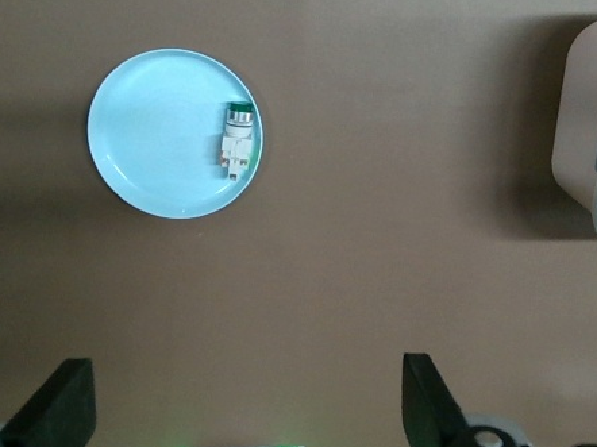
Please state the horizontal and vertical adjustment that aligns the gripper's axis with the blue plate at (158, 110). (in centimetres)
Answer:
You'd move 12.5 cm left and 9.1 cm up.
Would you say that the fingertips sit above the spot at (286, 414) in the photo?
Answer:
Yes.
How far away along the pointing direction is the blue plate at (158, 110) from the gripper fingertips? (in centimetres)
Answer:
Estimated 40.7 cm.
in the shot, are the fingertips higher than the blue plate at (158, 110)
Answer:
No.
